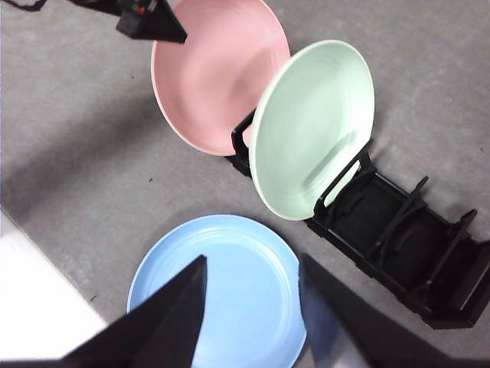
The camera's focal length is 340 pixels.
gripper tip distance to the green plate located at <314, 116> (millimeters):
312
gripper tip distance to the black plate rack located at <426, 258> (millimeters):
367
gripper tip distance to the pink plate located at <210, 80> (millimeters):
370
